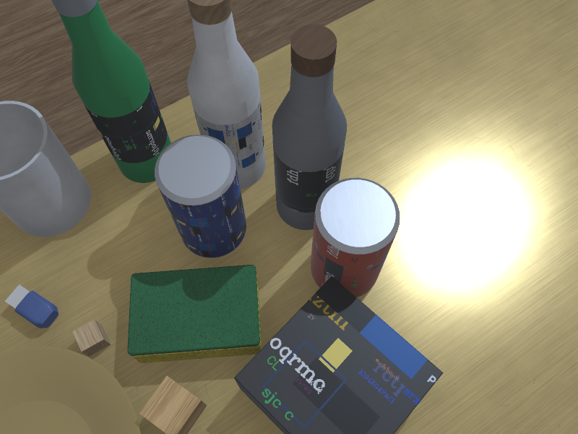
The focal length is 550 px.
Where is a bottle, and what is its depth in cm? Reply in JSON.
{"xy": [308, 128], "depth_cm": 40.9}
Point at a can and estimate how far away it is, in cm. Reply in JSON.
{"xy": [202, 194], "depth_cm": 43.3}
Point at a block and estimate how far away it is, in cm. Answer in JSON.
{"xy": [173, 408], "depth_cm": 44.6}
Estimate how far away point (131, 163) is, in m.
0.541
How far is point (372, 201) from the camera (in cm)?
42.9
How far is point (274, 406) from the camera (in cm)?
42.3
